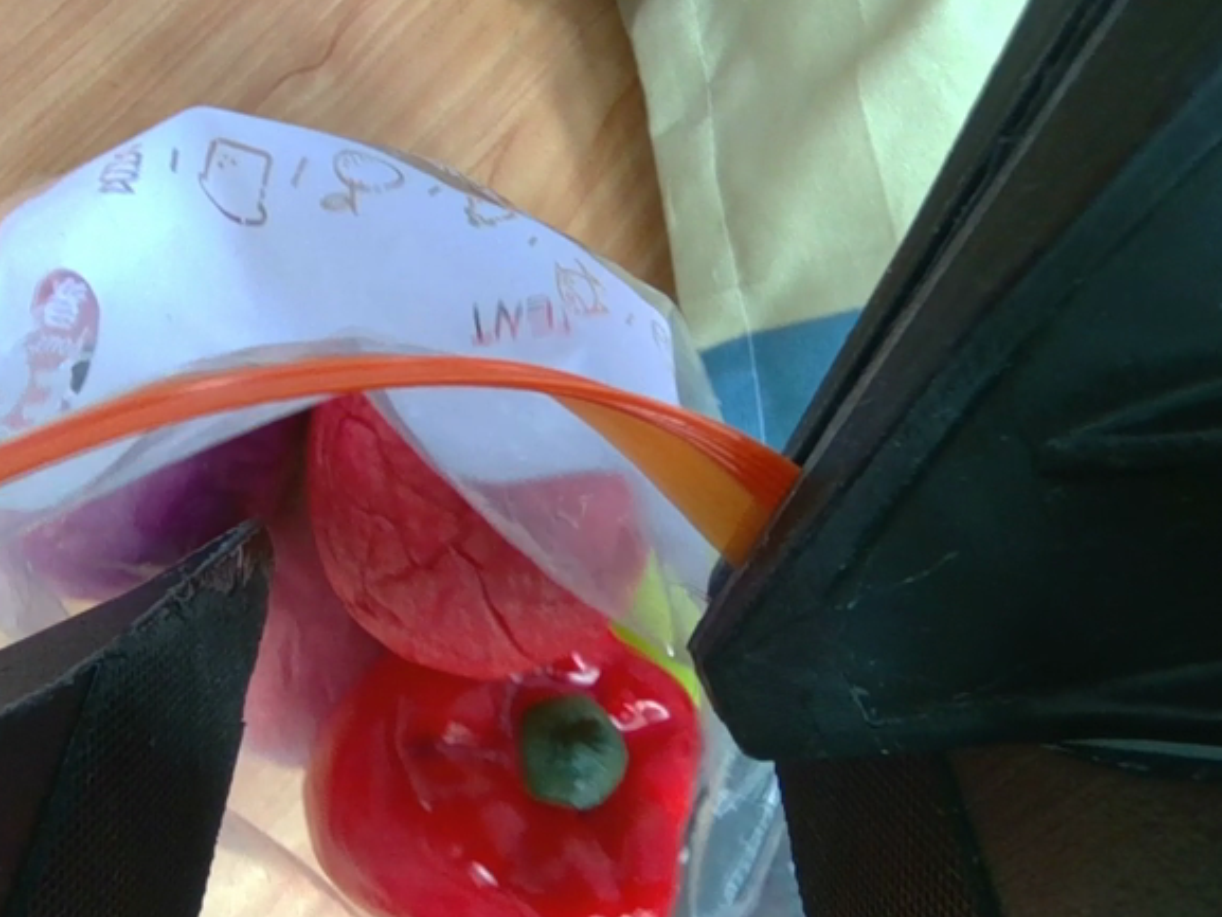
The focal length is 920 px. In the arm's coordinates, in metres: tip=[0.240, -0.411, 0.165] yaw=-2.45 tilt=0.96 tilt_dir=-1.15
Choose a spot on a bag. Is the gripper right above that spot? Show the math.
Bag: at (270, 331)
Where the gripper would land: (505, 547)
Offset right in the image ≈ -0.042 m
Offset up in the image ≈ 0.028 m
Image right, in the arm's axes = (cos(yaw), sin(yaw)) = (cos(-2.45), sin(-2.45)) = (-0.770, -0.638)
Image up, in the arm's axes = (-sin(yaw), cos(yaw)) = (0.638, -0.770)
Move = offset right × image right + offset up × image up = -0.042 × (-0.770, -0.638) + 0.028 × (0.638, -0.770) = (0.050, 0.005) m
Goal = tip + move = (0.240, -0.411) + (0.050, 0.005) = (0.290, -0.406) m
Distance to move = √(0.050² + 0.005²) = 0.050 m
Lined up (within 0.02 m)? 0.050 ≥ 0.02, so no
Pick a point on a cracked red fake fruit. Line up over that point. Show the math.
Cracked red fake fruit: at (443, 589)
Where the gripper would land: (505, 547)
Offset right in the image ≈ -0.014 m
Offset up in the image ≈ -0.005 m
Image right, in the arm's axes = (cos(yaw), sin(yaw)) = (cos(-2.45), sin(-2.45)) = (-0.770, -0.638)
Image up, in the arm's axes = (-sin(yaw), cos(yaw)) = (0.638, -0.770)
Move = offset right × image right + offset up × image up = -0.014 × (-0.770, -0.638) + (-0.005) × (0.638, -0.770) = (0.008, 0.013) m
Goal = tip + move = (0.240, -0.411) + (0.008, 0.013) = (0.248, -0.398) m
Distance to move = √(0.008² + 0.013²) = 0.015 m
Lined up to begin with (within 0.02 m)? 0.015 < 0.02, so yes
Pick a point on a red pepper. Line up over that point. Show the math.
Red pepper: at (500, 786)
Where the gripper would land: (505, 547)
Offset right in the image ≈ -0.001 m
Offset up in the image ≈ -0.038 m
Image right, in the arm's axes = (cos(yaw), sin(yaw)) = (cos(-2.45), sin(-2.45)) = (-0.770, -0.638)
Image up, in the arm's axes = (-sin(yaw), cos(yaw)) = (0.638, -0.770)
Move = offset right × image right + offset up × image up = -0.001 × (-0.770, -0.638) + (-0.038) × (0.638, -0.770) = (-0.023, 0.030) m
Goal = tip + move = (0.240, -0.411) + (-0.023, 0.030) = (0.217, -0.381) m
Distance to move = √((-0.023)² + 0.030²) = 0.038 m
Lined up to begin with (within 0.02 m)? 0.038 ≥ 0.02, so no
